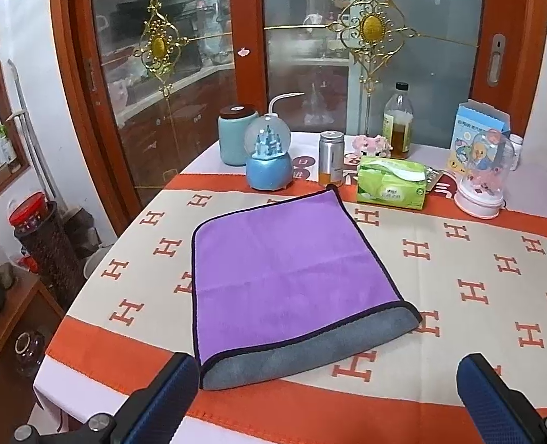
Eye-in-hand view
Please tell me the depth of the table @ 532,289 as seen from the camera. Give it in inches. Depth: 15.1 in.
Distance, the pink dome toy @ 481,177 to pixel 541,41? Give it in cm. Approximately 52.5 cm.
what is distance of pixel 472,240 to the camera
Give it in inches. It's 19.5 in away.
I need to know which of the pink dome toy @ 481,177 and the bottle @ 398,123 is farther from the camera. That would be the bottle.
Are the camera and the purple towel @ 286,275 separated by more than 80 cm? no
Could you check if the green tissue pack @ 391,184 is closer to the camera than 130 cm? yes
